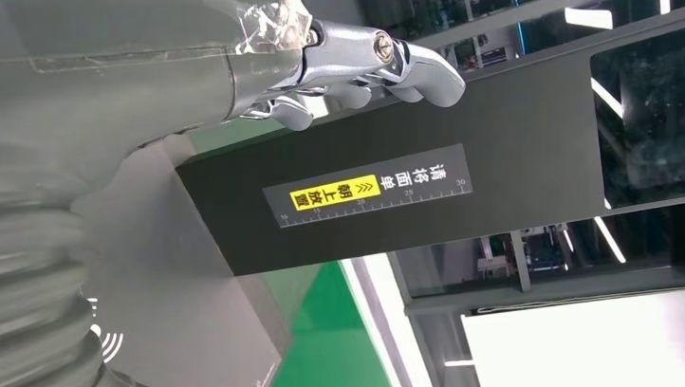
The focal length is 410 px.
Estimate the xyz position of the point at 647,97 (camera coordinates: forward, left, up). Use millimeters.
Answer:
(295, -226, 71)

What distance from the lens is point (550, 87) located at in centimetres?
31.0

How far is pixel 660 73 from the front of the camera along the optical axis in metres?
0.29

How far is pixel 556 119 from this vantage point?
1.043ft

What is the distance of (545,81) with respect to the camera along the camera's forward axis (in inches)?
12.17

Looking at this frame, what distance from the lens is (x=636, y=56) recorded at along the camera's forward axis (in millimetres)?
287

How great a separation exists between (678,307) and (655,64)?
3.01m

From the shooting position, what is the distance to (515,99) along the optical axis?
0.32 meters

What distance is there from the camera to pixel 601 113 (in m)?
0.31

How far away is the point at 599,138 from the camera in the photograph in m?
0.32

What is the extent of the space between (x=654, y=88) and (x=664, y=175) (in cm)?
7.3

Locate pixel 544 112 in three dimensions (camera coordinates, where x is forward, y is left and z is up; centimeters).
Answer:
(31.9, -15.9, 6.4)

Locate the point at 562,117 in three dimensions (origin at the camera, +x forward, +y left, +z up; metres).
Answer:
(0.316, -0.173, 0.060)

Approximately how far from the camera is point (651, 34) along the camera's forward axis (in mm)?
280
